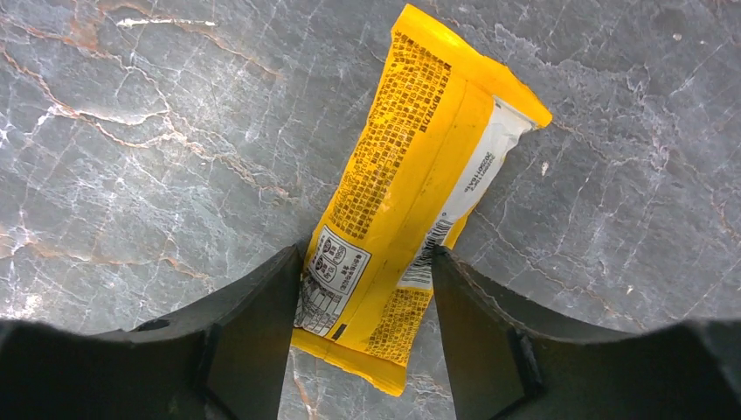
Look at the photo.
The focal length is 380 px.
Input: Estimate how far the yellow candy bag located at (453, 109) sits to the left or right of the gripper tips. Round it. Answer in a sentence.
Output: The left/right displacement of the yellow candy bag located at (453, 109) relative to the tool tip is 3 centimeters to the right.
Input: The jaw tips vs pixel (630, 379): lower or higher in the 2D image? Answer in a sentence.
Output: The jaw tips are higher in the 2D image.
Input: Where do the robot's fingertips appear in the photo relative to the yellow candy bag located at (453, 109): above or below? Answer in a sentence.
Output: In the photo, the robot's fingertips are below the yellow candy bag located at (453, 109).
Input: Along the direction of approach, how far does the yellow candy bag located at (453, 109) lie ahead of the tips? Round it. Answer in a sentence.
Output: Moving straight along its axis, the tool tip reaches the level of the yellow candy bag located at (453, 109) after 2 centimeters.
